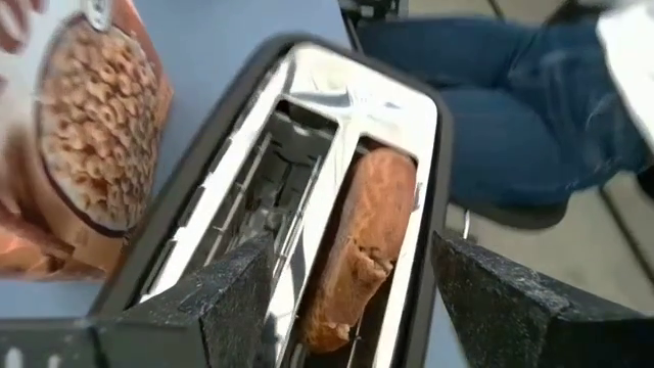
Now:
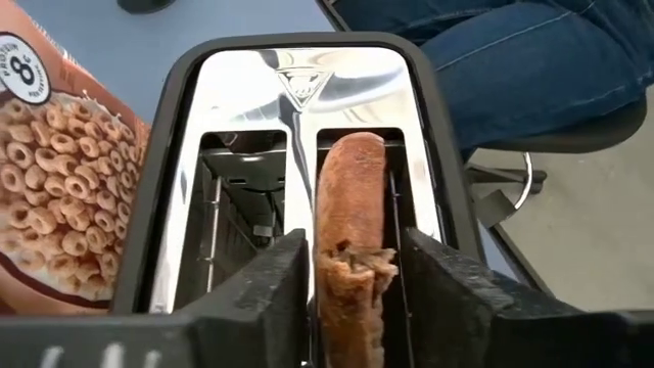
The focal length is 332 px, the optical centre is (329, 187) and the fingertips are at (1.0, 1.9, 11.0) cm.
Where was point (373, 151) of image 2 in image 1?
[409, 178]
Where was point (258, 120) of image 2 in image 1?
[322, 105]
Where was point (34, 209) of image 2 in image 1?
[73, 123]
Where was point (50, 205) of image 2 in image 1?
[85, 125]
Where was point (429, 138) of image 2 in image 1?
[433, 173]
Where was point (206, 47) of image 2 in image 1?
[303, 36]
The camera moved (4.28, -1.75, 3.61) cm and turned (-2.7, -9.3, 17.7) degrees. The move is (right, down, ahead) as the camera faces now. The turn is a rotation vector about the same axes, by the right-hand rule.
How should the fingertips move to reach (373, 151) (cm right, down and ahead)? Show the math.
Same point in image 1: (409, 178)
Lens distortion: small
With the camera's turn undone = (409, 178) rotated by (2.7, 9.3, -17.7) degrees = (459, 128)
Shift in x = 459 - 373 = 86 px
Pixels from centre = 459 - 329 = 130 px
Depth = (focal length × move right - pixels from centre × move ahead) / shift = (332 × 4.28 - 130 × 3.61) / 86 = (1420.96 - 469.3) / 86 = 951.66 / 86 = 11.1 cm
Right of the camera = (x - centre x) × depth / focal length = (373 - 329) × 11.1 / 332 = 1.5 cm
Down from the camera = (y - centre y) × depth / focal length = (151 - 187) × 11.1 / 332 = -1.2 cm
From the fingertips = (right, down, depth) - fingertips = (1.5, -1.2, 11.1) - (1.0, 1.9, 11.0) = (0.5, -3.1, 0.1) cm
Would closing now pinch that exact spot? no
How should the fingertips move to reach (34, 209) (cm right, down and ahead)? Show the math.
Same point in image 1: (73, 123)
Lens distortion: small
With the camera's turn undone = (73, 123) rotated by (2.7, 9.3, -17.7) degrees = (140, 180)
Shift in x = 140 - 34 = 106 px
Pixels from centre = 140 - 329 = -189 px
Depth = (focal length × move right - pixels from centre × move ahead) / shift = (332 × 4.28 - (-189) × 3.61) / 106 = (1420.96 - (-682.29)) / 106 = 2103.25 / 106 = 19.8 cm
Right of the camera ≈ -17.9 cm
Down from the camera ≈ 1.3 cm
From the fingertips = (right, down, depth) - fingertips = (-17.9, 1.3, 19.8) - (1.0, 1.9, 11.0) = (-18.9, -0.6, 8.8) cm
Would closing now pinch that exact spot? no
